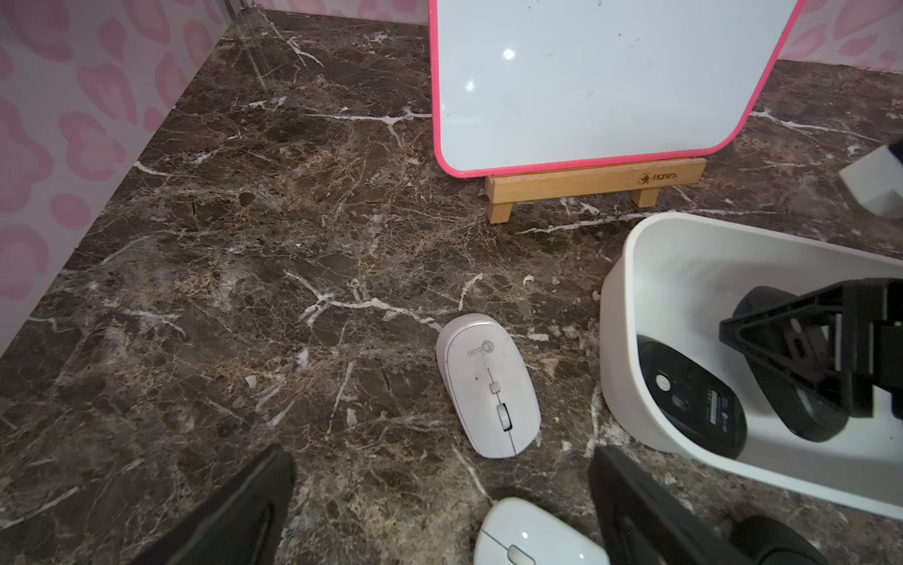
Question: I need to point straight at the wooden easel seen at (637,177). How much left/right, how much up/down?
Answer: 16.8 centimeters right and 4.0 centimeters up

Question: Measure the sideways offset of the white mouse seen at (478,356) from the jaws.
Answer: 2.6 centimeters right

Question: What's the depth of the white storage box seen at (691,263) in this frame?
Answer: ~26.7 centimeters

Question: How far to the side of the end effector does the white storage box lie?
Answer: 21.2 centimeters right

Question: camera to the white mouse seen at (478,356) distance pls
Answer: ~22.3 centimeters

